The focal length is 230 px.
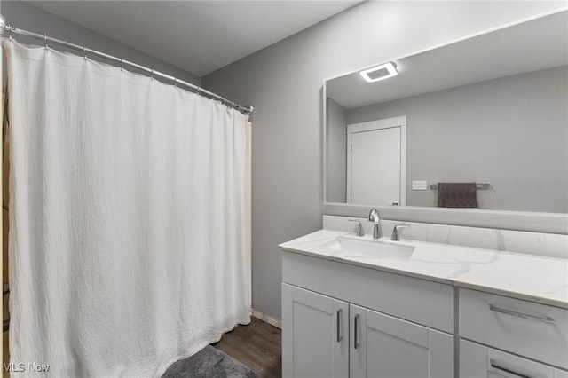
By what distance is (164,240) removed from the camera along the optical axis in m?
1.48

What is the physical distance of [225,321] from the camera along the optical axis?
5.94 ft

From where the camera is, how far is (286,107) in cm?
186

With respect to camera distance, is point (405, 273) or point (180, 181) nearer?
point (405, 273)

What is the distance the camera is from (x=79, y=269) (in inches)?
45.9

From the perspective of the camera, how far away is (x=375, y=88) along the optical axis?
57.8 inches

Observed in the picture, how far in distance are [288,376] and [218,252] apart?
919mm

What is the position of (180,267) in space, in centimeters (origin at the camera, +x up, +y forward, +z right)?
(-53, 156, -70)

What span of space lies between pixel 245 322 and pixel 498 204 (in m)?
1.91

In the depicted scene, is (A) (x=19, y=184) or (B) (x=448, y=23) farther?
(B) (x=448, y=23)

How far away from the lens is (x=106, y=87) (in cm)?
125

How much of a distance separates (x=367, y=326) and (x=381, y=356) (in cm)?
11

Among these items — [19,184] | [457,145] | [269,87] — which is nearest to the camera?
[19,184]

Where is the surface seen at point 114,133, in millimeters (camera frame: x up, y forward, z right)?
(308, 1276, -944)

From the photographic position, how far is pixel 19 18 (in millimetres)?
1444

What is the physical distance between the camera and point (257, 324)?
6.43 feet

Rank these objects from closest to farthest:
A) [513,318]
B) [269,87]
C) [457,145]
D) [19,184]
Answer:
[513,318], [19,184], [457,145], [269,87]

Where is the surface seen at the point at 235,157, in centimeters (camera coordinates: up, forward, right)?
(27, 194, -41)

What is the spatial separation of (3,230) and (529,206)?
2.45 metres

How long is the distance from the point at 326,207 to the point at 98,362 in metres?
1.57

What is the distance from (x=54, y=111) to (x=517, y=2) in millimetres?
2268

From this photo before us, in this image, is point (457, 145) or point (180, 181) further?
point (180, 181)

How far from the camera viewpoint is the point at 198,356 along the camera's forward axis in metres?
1.57
